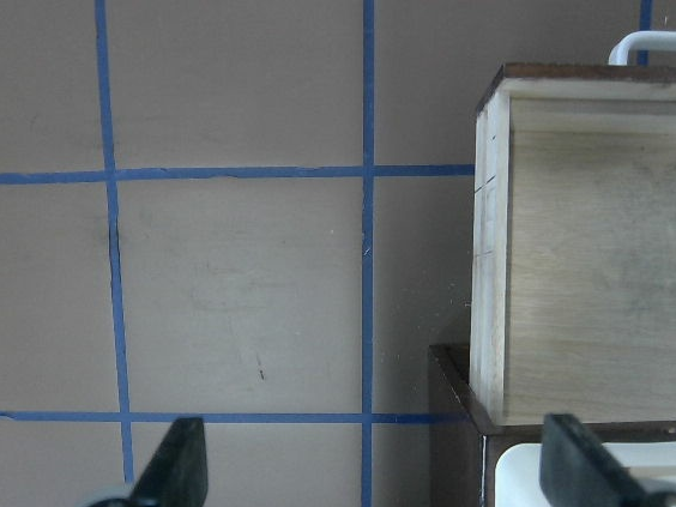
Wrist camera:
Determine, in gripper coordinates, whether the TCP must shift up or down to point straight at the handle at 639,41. For pointing at the handle at 639,41, the required vertical shift in the end effector's frame is up.
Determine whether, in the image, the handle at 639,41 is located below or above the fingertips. In the image, the handle at 639,41 is above the fingertips.
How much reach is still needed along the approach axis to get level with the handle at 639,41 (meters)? That'd be 0.246 m.
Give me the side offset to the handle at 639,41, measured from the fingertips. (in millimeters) 183 mm right to line up with the handle at 639,41.
